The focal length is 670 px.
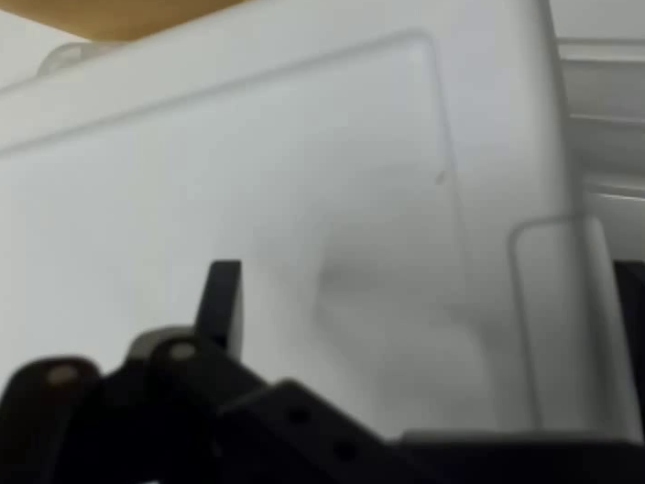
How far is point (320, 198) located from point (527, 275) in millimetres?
53

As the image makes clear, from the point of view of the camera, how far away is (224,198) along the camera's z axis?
0.180 m

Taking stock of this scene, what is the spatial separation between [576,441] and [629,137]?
19.5 centimetres

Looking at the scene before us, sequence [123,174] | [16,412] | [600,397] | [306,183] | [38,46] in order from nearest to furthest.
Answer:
1. [16,412]
2. [600,397]
3. [306,183]
4. [123,174]
5. [38,46]

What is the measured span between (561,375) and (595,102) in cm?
15.9

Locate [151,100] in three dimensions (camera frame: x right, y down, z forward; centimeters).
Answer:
(-4.8, -4.0, 18.7)

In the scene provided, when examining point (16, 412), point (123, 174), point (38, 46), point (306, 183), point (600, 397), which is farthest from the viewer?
point (38, 46)

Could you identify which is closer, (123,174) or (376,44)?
(376,44)

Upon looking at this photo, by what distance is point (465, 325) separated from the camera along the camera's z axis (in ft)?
0.508

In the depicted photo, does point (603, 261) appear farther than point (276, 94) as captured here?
No

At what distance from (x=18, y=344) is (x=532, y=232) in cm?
15.9

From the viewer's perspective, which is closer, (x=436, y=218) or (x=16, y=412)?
(x=16, y=412)

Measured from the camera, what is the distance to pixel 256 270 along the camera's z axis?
177mm

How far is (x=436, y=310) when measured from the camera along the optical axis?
158 mm

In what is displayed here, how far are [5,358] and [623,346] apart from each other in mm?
180

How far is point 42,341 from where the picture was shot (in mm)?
208

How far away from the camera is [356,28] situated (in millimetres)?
161

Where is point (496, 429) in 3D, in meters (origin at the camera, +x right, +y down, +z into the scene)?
(0.038, 0.041, 0.153)

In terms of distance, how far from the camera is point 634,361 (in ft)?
0.491

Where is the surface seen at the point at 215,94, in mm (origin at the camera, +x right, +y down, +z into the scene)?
(-29, -40, 179)

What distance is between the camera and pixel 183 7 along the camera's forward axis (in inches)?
10.00

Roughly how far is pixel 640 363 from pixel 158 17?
20.0 centimetres

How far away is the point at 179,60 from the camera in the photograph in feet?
0.598
